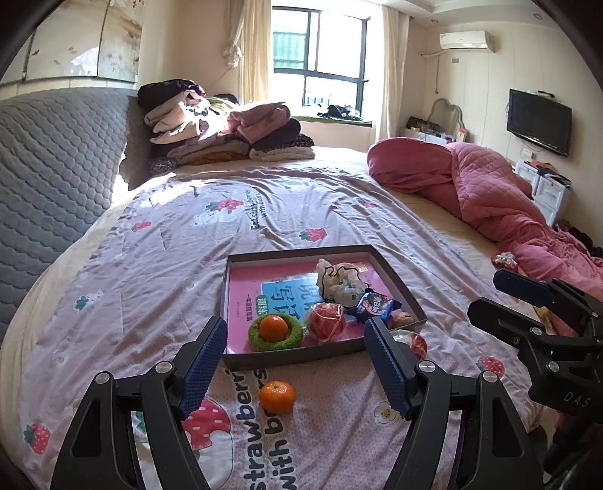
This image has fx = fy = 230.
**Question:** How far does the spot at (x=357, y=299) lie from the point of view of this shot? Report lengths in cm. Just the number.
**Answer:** 36.1

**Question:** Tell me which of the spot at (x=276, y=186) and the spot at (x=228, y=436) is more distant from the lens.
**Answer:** spot at (x=276, y=186)

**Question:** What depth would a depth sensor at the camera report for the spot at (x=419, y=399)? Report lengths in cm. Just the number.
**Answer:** 6.0

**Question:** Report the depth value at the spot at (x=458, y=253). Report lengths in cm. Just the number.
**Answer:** 51.7

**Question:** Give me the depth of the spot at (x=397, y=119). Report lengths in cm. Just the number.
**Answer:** 246.8

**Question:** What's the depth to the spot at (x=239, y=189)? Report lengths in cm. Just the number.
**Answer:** 77.8

